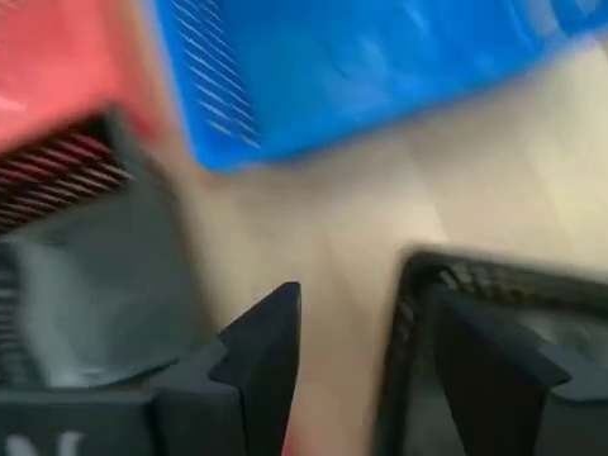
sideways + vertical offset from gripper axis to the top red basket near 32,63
Left: 16.4 centimetres, up: 6.2 centimetres.

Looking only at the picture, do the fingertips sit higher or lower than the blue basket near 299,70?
Lower.

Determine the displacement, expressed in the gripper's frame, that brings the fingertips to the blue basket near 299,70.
Left: 2.6 centimetres, up: 5.8 centimetres, forward: 10.6 centimetres.

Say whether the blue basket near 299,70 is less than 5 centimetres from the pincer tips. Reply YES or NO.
NO.

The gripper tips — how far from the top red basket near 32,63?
21.6 centimetres.

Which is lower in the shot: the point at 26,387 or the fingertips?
The point at 26,387.

